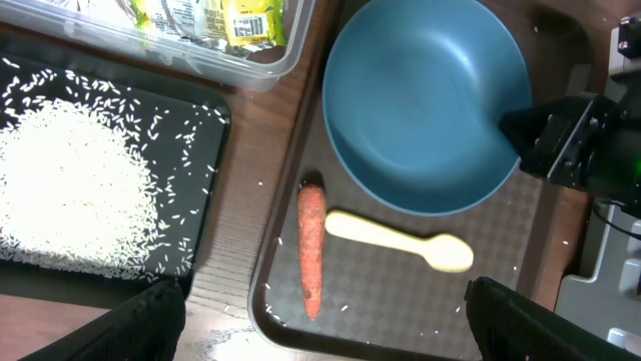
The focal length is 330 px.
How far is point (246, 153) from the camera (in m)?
0.306
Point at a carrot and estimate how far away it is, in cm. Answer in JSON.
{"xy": [312, 205], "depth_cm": 29.0}
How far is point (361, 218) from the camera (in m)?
0.325
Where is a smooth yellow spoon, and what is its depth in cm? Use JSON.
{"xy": [444, 250], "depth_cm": 33.8}
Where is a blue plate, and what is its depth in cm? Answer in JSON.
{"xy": [426, 71], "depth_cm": 33.4}
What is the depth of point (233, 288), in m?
0.307
